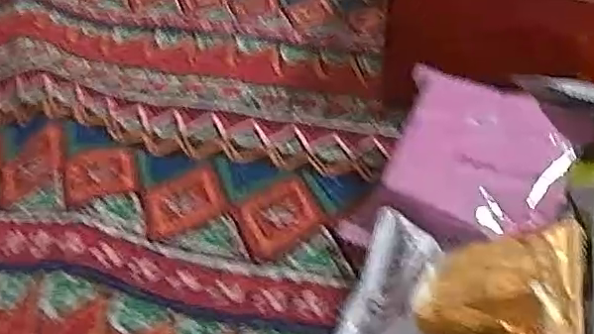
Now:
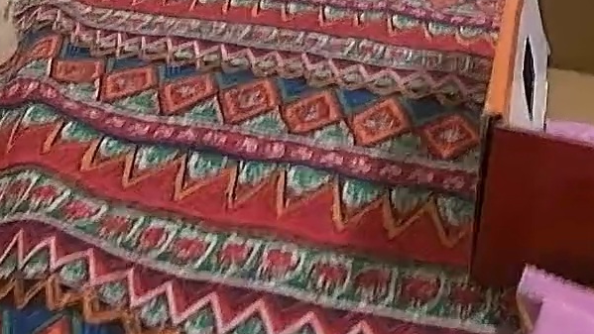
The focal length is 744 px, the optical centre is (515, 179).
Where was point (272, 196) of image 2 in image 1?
[225, 56]
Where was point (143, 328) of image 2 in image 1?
[122, 130]
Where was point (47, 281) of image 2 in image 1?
[44, 104]
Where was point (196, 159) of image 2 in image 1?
[162, 35]
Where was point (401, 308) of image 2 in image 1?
[325, 118]
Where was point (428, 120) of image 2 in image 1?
[352, 11]
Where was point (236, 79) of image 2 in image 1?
out of view
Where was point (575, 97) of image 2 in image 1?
out of view
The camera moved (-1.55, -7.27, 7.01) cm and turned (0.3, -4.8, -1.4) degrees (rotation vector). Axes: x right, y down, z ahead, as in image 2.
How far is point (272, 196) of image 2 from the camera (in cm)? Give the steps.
In image 1: (225, 56)
Lens distortion: too large to triangulate
Depth by eye: about 30.2 cm
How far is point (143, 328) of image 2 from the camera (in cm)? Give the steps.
In image 1: (122, 130)
Lens distortion: too large to triangulate
Depth by eye: about 22.5 cm
